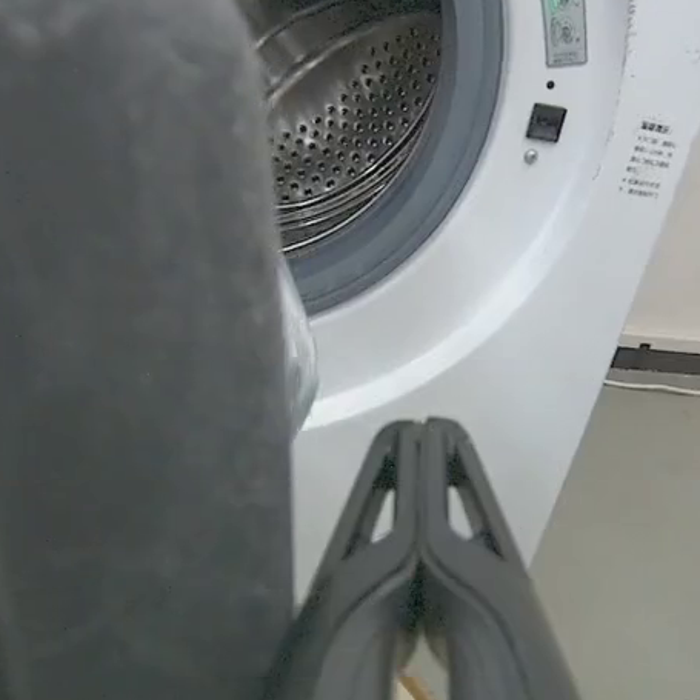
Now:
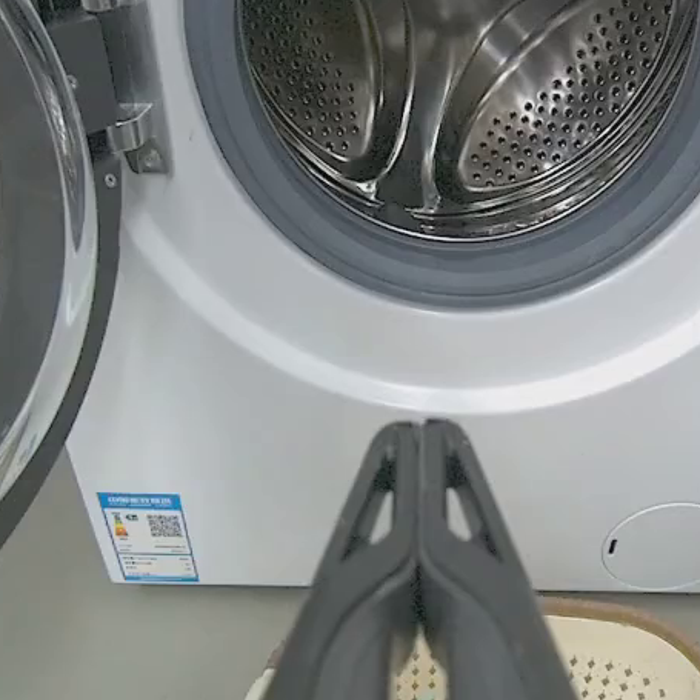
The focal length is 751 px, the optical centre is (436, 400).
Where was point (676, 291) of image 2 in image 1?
[413, 322]
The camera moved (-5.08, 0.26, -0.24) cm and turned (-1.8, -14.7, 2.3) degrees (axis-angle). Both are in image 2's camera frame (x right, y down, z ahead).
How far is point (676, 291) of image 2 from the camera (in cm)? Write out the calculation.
Match in image 1: (413, 322)
Lens distortion: small
With the camera's turn undone = (413, 322) rotated by (1.8, 14.7, -2.3) degrees = (605, 293)
Shift in x = 605 − 676 = -71 px
Pixels from centre = 605 − 436 = 169 px
Depth = (focal length × move right − pixels from centre × move ahead) / shift = (751 × (-5.08) − 169 × (-0.24)) / (-71) = (-3815.08 − (-40.56)) / (-71) = -3774.52 / (-71) = 53.2 cm
